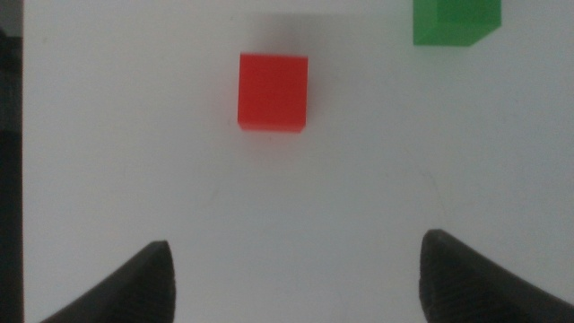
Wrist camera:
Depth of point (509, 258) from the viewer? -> About 0.342 m.
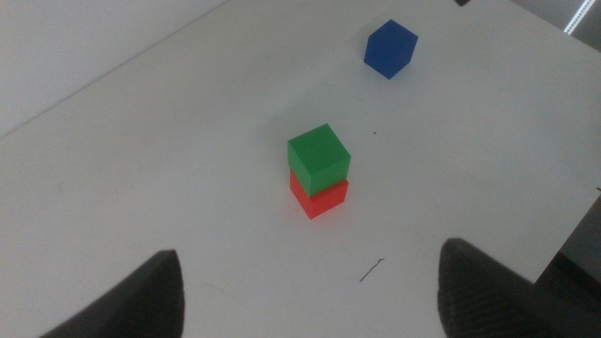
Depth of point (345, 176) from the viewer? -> About 0.467 m.
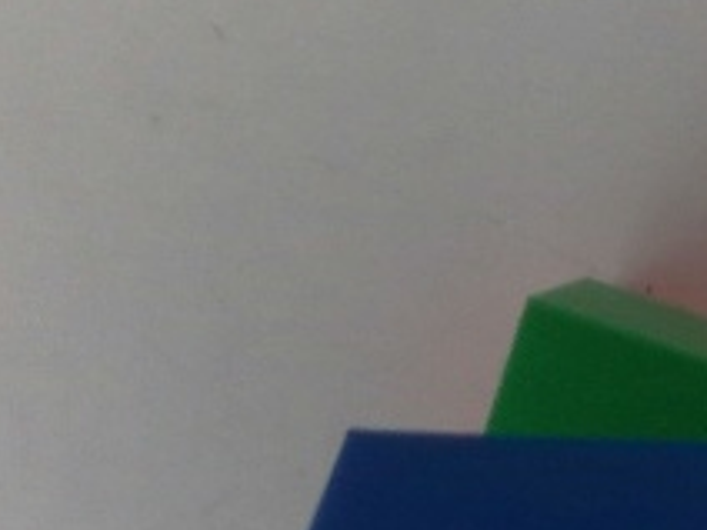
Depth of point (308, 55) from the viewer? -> About 0.251 m.
